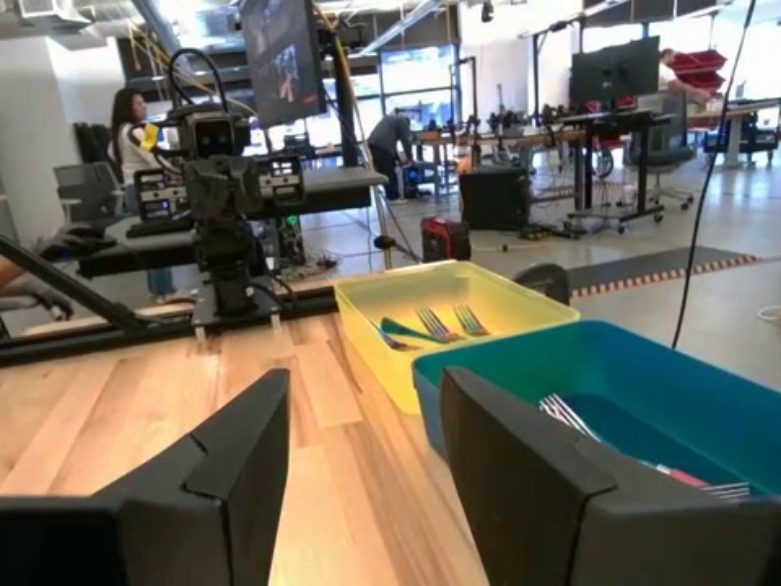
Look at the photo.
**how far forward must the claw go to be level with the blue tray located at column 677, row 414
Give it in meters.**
About 0.240 m.

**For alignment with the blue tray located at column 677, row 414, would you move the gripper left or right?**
Right.

